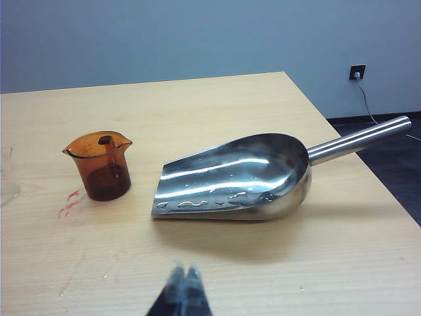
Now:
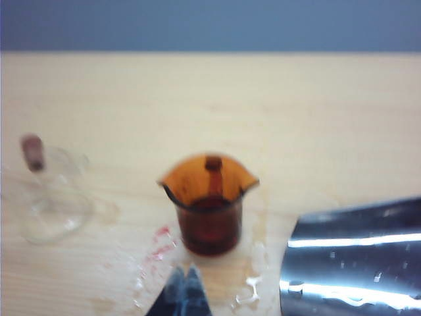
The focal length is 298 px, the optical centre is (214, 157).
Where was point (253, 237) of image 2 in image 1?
[140, 186]
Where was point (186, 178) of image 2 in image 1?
[86, 149]
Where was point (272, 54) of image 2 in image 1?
[170, 80]
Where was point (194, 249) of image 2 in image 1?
[95, 197]
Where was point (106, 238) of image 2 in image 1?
[31, 203]
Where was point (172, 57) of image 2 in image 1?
[88, 89]
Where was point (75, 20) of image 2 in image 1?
out of view
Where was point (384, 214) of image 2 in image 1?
[214, 154]
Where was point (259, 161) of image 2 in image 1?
[150, 146]
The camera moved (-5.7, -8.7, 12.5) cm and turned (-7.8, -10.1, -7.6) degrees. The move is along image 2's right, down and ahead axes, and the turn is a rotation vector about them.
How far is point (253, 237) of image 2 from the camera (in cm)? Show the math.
In image 1: (140, 186)
Lens distortion: small
Corrected for the turn = (140, 186) rotated by (7.8, 10.1, 7.6) degrees = (194, 139)
Parallax in y = 139 - 237 = -98 px
Pixels from centre = 139 - 157 = -18 px
Depth = (focal length * move down - pixels from centre * move ahead) / parallax = (298 * (-8.7) - (-18) * 12.5) / (-98) = (-2592.6 - (-225)) / (-98) = -2367.6 / (-98) = 24.2 cm
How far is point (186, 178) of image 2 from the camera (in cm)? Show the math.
In image 1: (86, 149)
Lens distortion: small
Corrected for the turn = (86, 149) rotated by (7.8, 10.1, 7.6) degrees = (147, 97)
Parallax in y = 97 - 178 = -81 px
Pixels from centre = 97 - 157 = -60 px
Depth = (focal length * move down - pixels from centre * move ahead) / parallax = (298 * (-8.7) - (-60) * 12.5) / (-81) = (-2592.6 - (-750)) / (-81) = -1842.6 / (-81) = 22.7 cm
